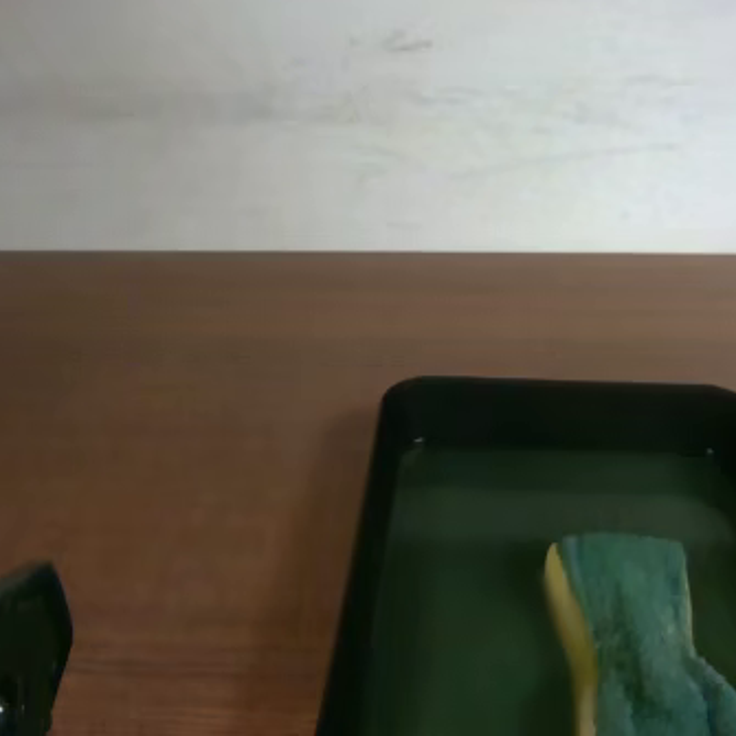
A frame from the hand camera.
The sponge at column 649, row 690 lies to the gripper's right.
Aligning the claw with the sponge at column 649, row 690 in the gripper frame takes 0.07 metres to the right and 0.13 metres down.
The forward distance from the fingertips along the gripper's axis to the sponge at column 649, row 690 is 0.09 metres.
